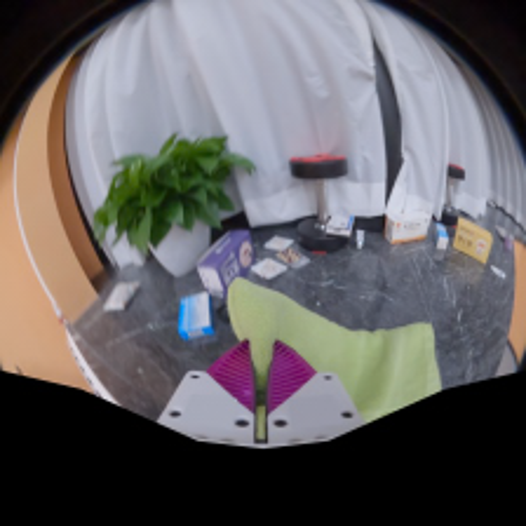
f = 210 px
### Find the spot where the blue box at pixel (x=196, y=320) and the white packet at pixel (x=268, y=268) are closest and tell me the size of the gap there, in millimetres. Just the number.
144

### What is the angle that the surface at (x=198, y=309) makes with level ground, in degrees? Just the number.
1

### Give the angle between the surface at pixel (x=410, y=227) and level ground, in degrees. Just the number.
81

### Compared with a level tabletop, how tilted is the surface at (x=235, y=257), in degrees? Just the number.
85

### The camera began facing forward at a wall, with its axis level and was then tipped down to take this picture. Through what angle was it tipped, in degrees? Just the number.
34

